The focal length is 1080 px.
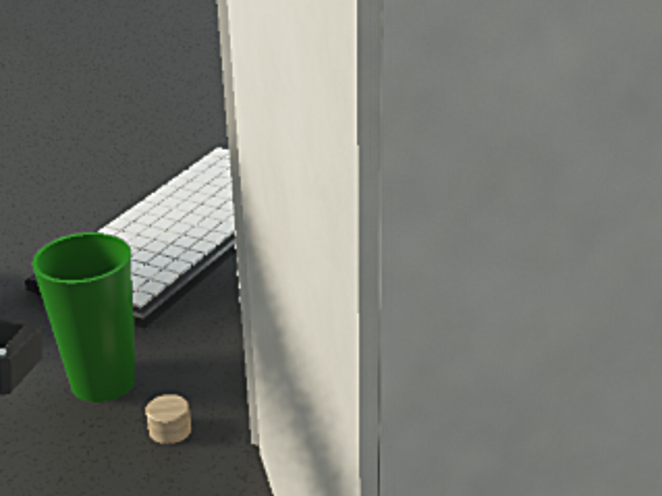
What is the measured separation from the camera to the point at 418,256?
1.264 ft

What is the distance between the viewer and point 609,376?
43.8 centimetres

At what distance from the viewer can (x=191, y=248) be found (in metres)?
0.95

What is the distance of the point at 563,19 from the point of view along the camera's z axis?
1.167 ft

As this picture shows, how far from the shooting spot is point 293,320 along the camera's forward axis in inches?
20.84

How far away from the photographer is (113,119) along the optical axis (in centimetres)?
125.1

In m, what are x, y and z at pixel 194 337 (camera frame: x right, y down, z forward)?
(-0.111, 0.072, 0.862)

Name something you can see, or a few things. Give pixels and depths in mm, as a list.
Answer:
- cylinder (169, 420): 737 mm
- cup (90, 312): 741 mm

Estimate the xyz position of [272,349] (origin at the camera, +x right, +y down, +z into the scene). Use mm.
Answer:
(-33, 58, 609)

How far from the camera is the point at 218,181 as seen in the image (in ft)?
3.50

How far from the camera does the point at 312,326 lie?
19.09 inches
